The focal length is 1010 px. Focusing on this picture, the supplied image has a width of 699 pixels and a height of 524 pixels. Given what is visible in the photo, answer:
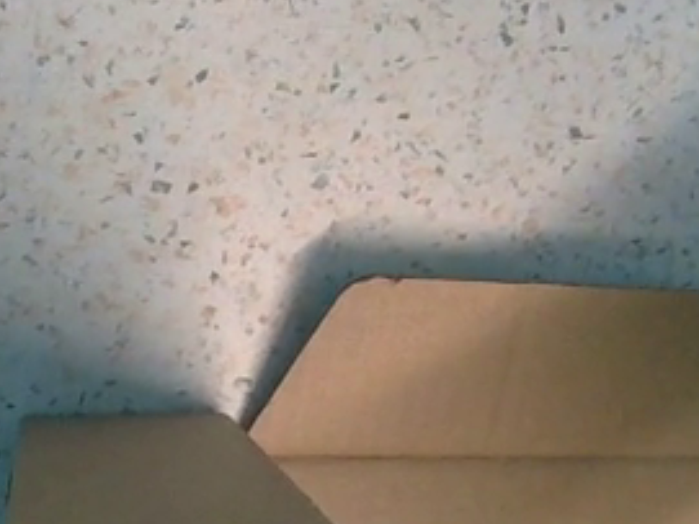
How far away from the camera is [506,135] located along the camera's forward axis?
0.887ft

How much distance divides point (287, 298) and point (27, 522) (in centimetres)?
11.5

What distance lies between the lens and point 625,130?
0.927ft

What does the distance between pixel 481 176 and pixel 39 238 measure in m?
0.114

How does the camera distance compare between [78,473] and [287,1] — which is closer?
[78,473]

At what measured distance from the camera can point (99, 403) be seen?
23.5 centimetres

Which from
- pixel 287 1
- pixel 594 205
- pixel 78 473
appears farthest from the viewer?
pixel 594 205

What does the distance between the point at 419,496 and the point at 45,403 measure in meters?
0.100

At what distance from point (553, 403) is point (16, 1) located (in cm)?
17.0

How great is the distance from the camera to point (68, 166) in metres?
0.230

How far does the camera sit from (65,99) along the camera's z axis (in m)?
0.230

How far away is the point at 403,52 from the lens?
0.259 m

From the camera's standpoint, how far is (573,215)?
0.278 metres

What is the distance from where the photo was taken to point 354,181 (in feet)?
0.840

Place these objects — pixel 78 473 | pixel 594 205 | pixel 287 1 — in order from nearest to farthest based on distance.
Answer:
pixel 78 473 → pixel 287 1 → pixel 594 205

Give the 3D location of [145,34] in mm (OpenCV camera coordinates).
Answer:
(-48, -53, 236)

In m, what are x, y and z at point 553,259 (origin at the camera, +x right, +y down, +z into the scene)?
(0.053, 0.000, 0.277)

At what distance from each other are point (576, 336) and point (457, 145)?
6.0 centimetres

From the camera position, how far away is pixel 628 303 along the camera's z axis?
0.912ft

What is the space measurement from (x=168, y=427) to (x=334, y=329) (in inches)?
1.96

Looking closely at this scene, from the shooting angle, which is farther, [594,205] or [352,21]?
[594,205]

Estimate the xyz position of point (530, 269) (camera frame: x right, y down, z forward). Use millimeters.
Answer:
(47, 2, 275)

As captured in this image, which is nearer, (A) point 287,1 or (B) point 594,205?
(A) point 287,1
